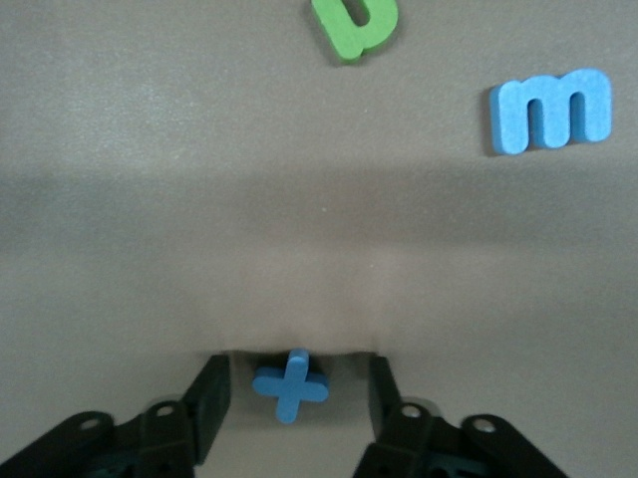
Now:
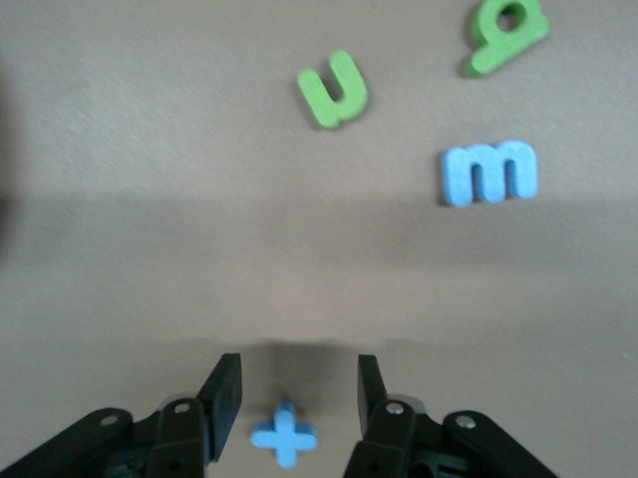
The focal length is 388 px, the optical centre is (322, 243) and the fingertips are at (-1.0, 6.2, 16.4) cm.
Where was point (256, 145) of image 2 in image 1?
[262, 88]
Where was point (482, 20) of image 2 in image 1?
out of view
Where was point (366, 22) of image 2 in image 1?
out of view
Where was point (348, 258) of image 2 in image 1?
[375, 222]
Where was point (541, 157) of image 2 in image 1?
[617, 88]
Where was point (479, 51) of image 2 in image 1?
out of view
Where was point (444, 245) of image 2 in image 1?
[491, 204]
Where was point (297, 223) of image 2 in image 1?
[314, 182]
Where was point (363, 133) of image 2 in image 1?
[393, 67]
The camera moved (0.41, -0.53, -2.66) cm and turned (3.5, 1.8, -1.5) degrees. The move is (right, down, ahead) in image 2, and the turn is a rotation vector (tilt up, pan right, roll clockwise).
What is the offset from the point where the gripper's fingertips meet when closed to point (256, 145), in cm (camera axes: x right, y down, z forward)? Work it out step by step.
Same point in image 1: (262, 88)
Lens distortion: small
Without the rotation = (262, 88) rotated by (-3.5, -1.8, 1.5) degrees = (255, 113)
Shift in y = 113 - 145 = -32 px
Pixels from centre = 113 - 243 = -130 px
Depth = (focal length * move down - pixels from centre * move ahead) / shift = (388 * (-0.53) - (-130) * (-2.66)) / (-32) = (-205.64 - 345.8) / (-32) = -551.44 / (-32) = 17.2 cm
Right of the camera = (x - centre x) * depth / focal length = (256 - 322) * 17.2 / 388 = -2.9 cm
Down from the camera = (y - centre y) * depth / focal length = (145 - 243) * 17.2 / 388 = -4.3 cm
From the fingertips = (right, down, depth) - fingertips = (-2.9, -4.3, 17.2) - (-1.0, 6.2, 16.4) = (-1.9, -10.5, 0.8) cm
Would closing now pinch that exact spot? no
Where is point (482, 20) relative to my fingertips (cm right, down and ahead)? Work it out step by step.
Same point in image 1: out of view, so can't triangulate
Depth ~ 14.8 cm
Right of the camera = (x - centre x) * depth / focal length = (482 - 322) * 14.8 / 388 = 6.1 cm
Down from the camera = (y - centre y) * depth / focal length = (20 - 243) * 14.8 / 388 = -8.5 cm
From the fingertips = (right, down, depth) - fingertips = (6.1, -8.5, 14.8) - (-1.0, 6.2, 16.4) = (7.1, -14.7, -1.6) cm
Would closing now pinch that exact spot? no
